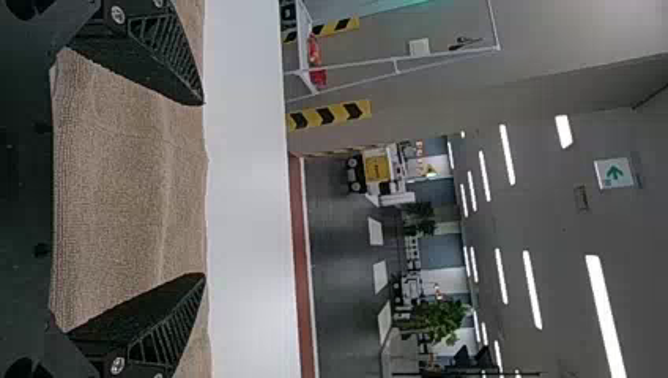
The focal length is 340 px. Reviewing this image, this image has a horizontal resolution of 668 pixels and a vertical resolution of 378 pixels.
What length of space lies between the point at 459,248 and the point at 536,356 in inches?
149.22

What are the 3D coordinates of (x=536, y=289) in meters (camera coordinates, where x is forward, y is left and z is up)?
(5.510, -3.202, -1.648)

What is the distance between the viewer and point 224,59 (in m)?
0.48

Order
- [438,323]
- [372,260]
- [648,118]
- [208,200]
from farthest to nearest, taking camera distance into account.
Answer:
[438,323] → [372,260] → [648,118] → [208,200]

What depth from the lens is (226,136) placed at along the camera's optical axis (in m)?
0.46

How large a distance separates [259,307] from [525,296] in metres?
6.95

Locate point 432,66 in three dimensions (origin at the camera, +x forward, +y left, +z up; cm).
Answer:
(214.5, -58.7, 75.9)

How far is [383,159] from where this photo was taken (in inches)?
202.16

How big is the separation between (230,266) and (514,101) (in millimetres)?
2378

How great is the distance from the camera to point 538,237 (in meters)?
5.15

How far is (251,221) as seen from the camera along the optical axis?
49.5 cm

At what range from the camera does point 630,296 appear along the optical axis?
9.560 ft

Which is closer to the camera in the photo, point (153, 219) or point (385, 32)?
point (153, 219)

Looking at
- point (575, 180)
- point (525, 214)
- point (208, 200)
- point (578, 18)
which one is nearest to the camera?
point (208, 200)

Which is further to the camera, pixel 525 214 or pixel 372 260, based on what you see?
pixel 372 260

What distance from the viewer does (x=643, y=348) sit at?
9.349 ft

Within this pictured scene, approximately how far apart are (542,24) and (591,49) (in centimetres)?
30.7

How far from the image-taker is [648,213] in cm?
256.3

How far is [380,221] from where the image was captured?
8.45m

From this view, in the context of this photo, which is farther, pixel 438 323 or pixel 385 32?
pixel 438 323

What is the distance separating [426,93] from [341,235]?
2.83 meters

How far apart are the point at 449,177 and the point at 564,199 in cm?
572.8

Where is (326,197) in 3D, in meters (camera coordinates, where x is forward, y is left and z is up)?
(4.186, 0.149, -0.123)
